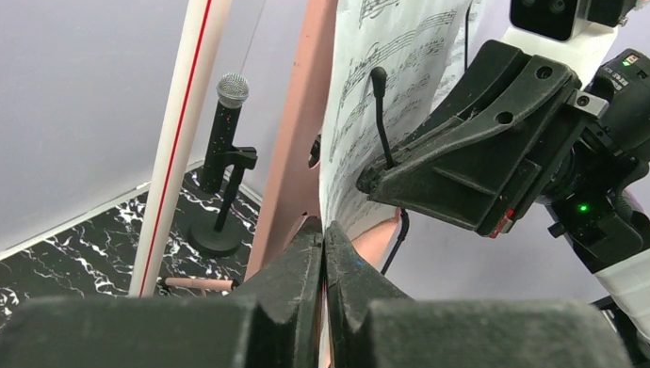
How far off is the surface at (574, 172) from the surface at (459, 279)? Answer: roughly 629 mm
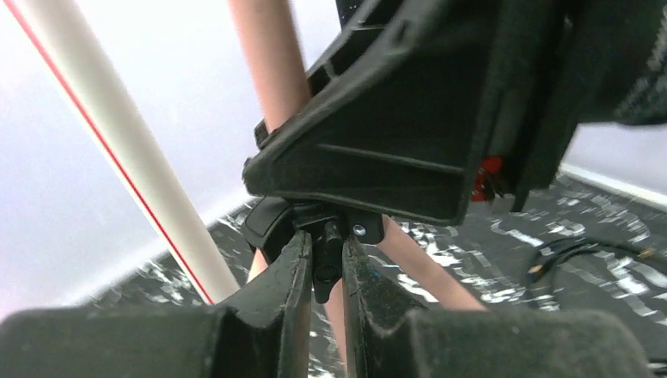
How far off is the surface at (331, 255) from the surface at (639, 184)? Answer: roughly 550 mm
